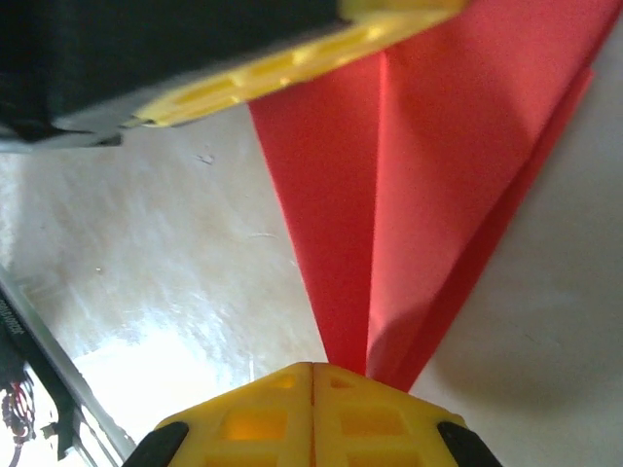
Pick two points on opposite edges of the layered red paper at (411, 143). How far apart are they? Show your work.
True span ≈ 5.6 cm
Edges: (306, 83), (518, 205)
Span in pixels = √((518 − 306)² + (205 − 83)²) = 245 px
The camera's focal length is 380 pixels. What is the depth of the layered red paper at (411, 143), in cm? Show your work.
Depth = focal length × true span / span in pixels = 380 × 5.6 / 245 = 8.7 cm
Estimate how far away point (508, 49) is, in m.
0.068
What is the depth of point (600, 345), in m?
0.070
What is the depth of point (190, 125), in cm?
12.7
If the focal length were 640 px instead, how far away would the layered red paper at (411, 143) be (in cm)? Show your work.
Depth = focal length × true span / span in pixels = 640 × 5.6 / 245 = 14.6 cm
